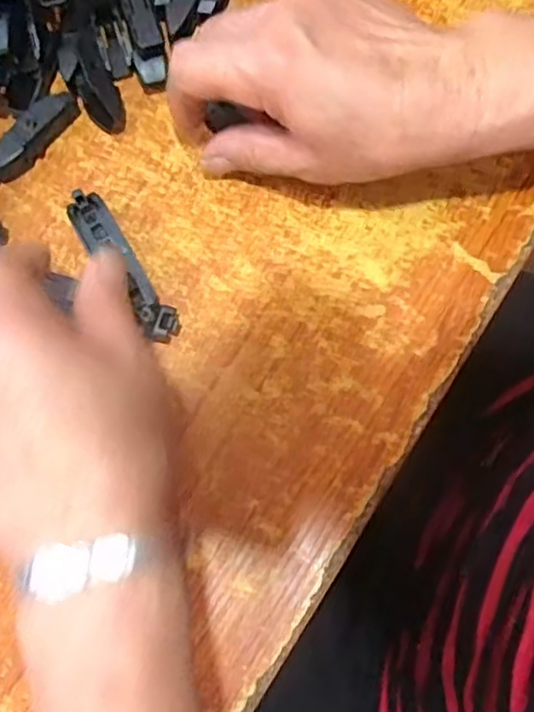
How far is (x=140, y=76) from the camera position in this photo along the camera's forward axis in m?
0.343

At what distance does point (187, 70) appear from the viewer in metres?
0.283

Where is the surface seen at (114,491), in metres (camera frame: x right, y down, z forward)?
(-0.046, 0.041, 0.205)

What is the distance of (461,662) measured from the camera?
0.324 metres

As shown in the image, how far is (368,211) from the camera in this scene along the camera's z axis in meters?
0.336

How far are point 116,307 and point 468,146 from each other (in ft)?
0.504

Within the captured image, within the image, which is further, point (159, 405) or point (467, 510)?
point (467, 510)

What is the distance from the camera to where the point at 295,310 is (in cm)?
32.6

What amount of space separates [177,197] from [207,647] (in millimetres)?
208

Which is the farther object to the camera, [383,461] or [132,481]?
[383,461]

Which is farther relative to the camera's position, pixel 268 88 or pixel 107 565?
pixel 268 88

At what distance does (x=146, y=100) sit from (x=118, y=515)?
0.230 metres

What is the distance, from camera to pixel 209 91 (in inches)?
11.14

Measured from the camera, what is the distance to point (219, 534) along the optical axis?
0.996 feet

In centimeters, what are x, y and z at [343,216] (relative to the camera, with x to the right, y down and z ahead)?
(3.7, -6.8, 33.5)

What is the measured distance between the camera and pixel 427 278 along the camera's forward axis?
0.330 meters

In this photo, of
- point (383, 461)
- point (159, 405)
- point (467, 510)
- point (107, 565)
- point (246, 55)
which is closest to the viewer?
point (107, 565)

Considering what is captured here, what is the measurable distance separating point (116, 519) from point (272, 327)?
0.144 meters

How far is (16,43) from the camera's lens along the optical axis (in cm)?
32.1

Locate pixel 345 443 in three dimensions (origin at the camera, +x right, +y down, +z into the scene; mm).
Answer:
(35, 40, 313)

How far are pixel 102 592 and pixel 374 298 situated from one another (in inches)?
7.44

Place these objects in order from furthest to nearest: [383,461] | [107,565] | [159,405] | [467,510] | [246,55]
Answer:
[467,510] > [383,461] > [246,55] > [159,405] > [107,565]

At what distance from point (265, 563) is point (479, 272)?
16.7 cm
